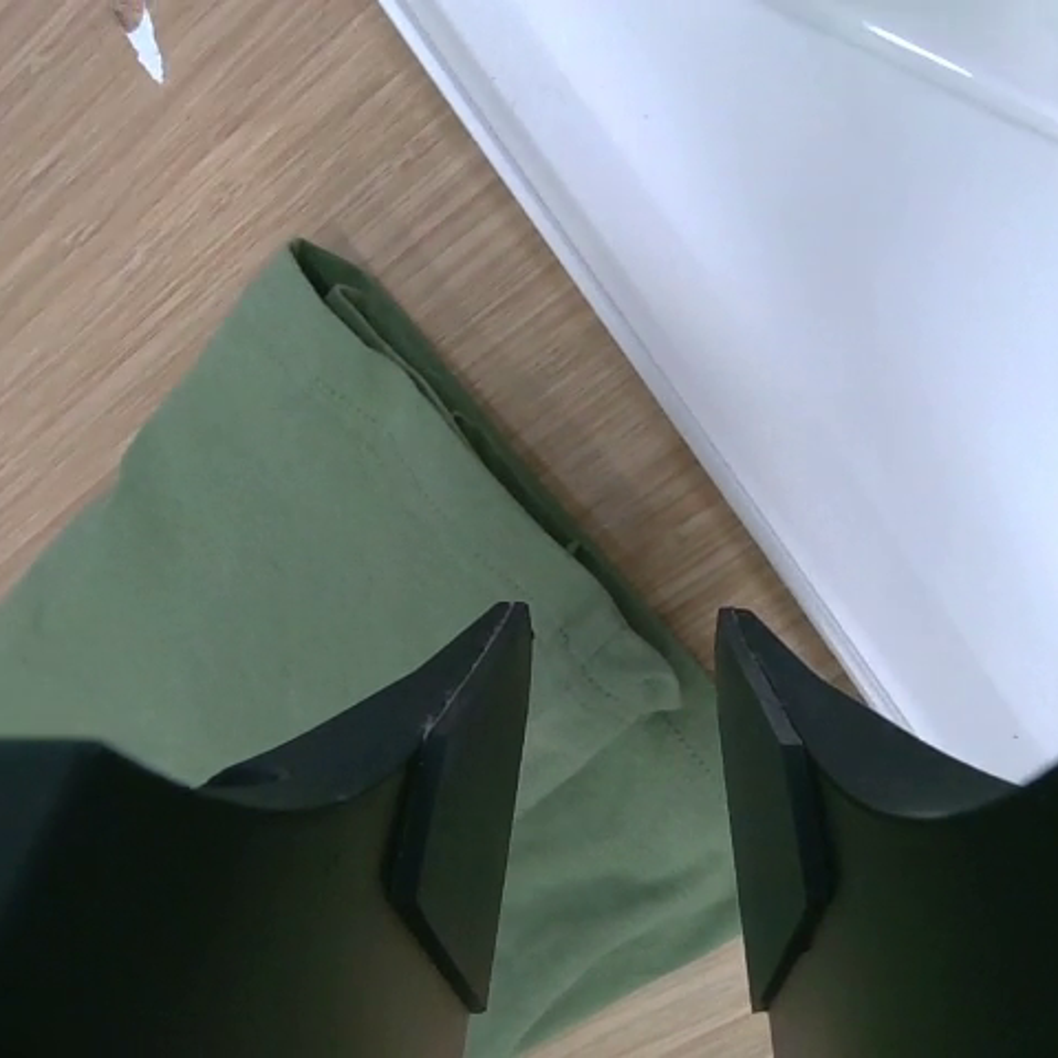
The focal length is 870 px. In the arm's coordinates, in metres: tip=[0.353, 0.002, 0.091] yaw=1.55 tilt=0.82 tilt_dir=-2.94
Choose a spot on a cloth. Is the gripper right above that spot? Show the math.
Cloth: at (318, 508)
Going straight down, the gripper lands at: (693, 573)
Gap right in the picture ≈ -0.105 m
Gap up in the picture ≈ 0.016 m
Picture right, in the arm's axes = (cos(yaw), sin(yaw)) = (cos(1.55), sin(1.55)) = (0.021, 1.000)
Picture up, in the arm's axes = (-sin(yaw), cos(yaw)) = (-1.000, 0.021)
Move = gap right · picture right + gap up · picture up = -0.105 · (0.021, 1.000) + 0.016 · (-1.000, 0.021) = (-0.018, -0.105) m
Goal = tip + move = (0.353, 0.002) + (-0.018, -0.105) = (0.335, -0.103) m
Length of the move = √((-0.018)² + (-0.105)²) = 0.107 m
Lined up (within 0.02 m)? 0.107 ≥ 0.02, so no
